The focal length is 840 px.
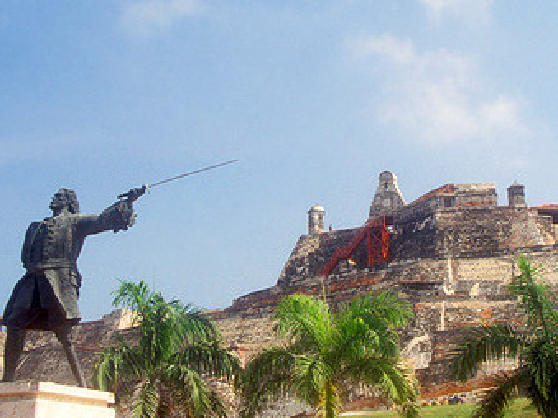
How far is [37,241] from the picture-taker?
34.9 ft

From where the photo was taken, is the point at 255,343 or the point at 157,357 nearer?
the point at 157,357

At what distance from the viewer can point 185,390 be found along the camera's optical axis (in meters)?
17.8

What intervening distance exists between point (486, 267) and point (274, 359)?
90.0ft

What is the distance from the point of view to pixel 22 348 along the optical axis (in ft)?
34.8

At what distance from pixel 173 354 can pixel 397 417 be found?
26.7 feet

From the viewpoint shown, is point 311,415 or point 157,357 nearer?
point 157,357

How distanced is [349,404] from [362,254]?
67.0 feet

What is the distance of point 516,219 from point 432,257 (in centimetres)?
525

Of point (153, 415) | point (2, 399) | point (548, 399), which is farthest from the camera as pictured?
point (153, 415)

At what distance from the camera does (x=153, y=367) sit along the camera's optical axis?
17.9 metres

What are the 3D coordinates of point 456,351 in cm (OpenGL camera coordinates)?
(325, -261, -1535)

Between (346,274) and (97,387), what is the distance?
3032cm

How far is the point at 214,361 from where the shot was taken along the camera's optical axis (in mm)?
18154

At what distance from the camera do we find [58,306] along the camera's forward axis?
10314mm

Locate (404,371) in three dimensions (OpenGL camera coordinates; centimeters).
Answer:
(230, -297, -1549)

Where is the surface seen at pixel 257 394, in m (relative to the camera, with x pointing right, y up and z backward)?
(-0.36, -3.42, -16.09)

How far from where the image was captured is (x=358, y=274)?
44.8 metres

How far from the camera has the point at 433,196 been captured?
4764cm

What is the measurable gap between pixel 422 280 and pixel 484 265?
3.41 meters

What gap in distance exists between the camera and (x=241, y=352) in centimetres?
3625

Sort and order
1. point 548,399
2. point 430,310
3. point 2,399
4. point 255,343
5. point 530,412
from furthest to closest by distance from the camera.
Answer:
point 255,343, point 430,310, point 530,412, point 548,399, point 2,399

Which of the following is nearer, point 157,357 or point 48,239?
point 48,239
